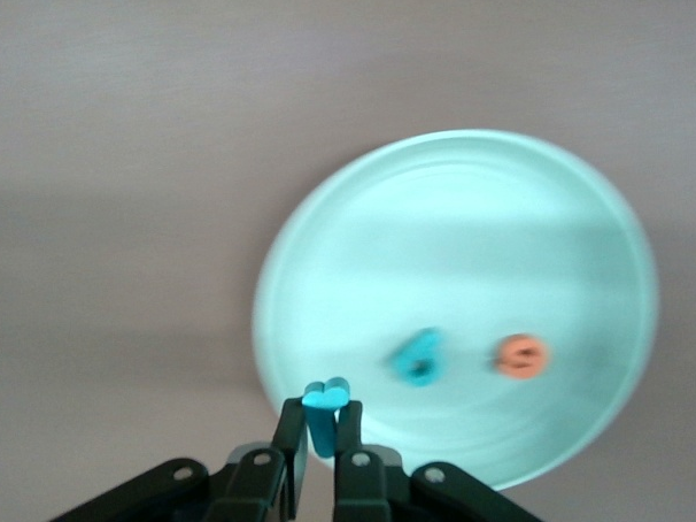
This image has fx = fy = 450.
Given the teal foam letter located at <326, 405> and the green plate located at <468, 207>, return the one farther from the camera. the green plate
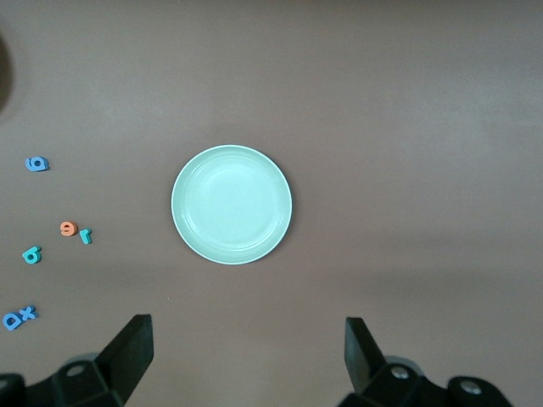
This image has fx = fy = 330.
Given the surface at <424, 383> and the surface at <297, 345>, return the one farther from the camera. the surface at <297, 345>
